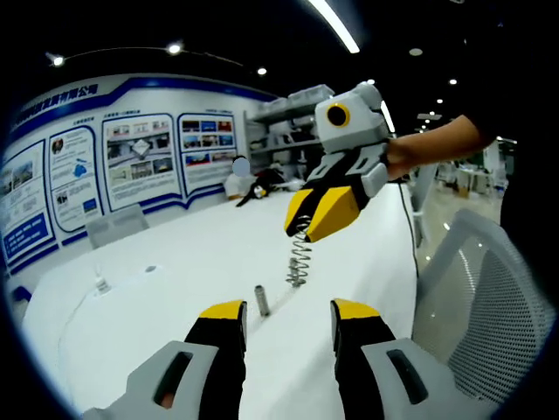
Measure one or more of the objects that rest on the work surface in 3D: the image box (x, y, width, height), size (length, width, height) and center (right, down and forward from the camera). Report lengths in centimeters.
1. small metal cylinder: [255, 285, 15, 32]; [1.6, 0.5, 5.6]; [-2.6, 14.1, 25.4] cm

